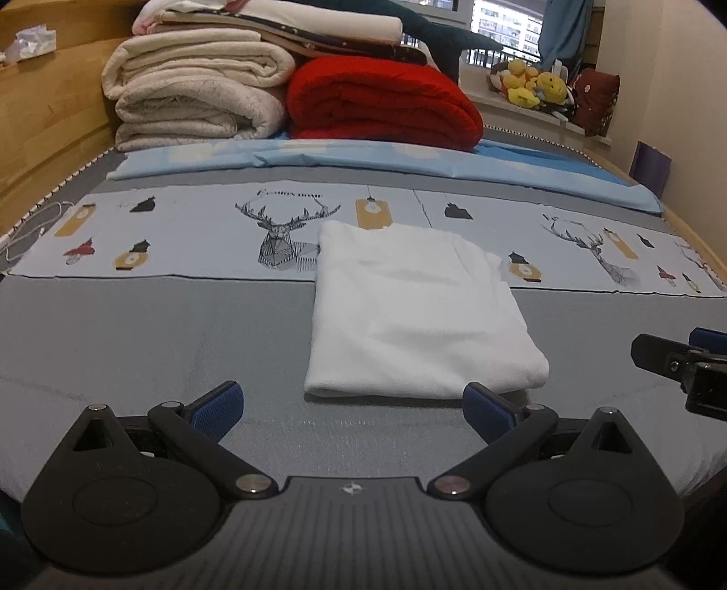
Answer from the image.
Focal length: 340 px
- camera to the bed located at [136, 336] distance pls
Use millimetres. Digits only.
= 338
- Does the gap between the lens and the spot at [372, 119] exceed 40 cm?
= Yes
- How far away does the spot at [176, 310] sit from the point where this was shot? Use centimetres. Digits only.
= 37.4
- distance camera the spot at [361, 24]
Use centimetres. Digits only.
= 72.9
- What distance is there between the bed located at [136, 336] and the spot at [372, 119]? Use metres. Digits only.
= 0.818
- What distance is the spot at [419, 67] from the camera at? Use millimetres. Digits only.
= 815
